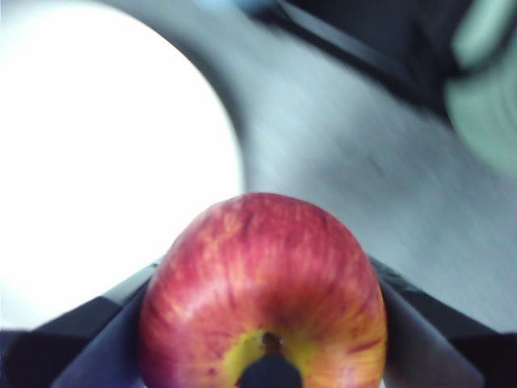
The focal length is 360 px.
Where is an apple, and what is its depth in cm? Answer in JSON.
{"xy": [264, 267], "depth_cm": 8.2}
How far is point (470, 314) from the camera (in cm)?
24.2
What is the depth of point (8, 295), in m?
0.226
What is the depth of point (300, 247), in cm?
8.5
